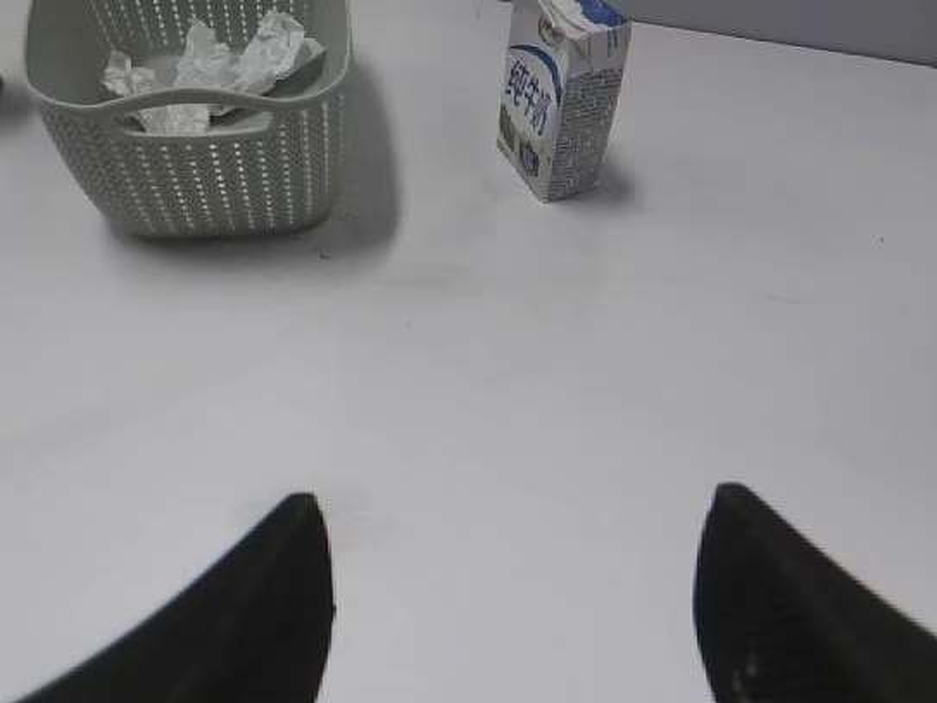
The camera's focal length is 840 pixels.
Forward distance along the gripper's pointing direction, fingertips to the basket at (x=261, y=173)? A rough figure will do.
35cm
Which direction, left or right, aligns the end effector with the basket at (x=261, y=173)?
left
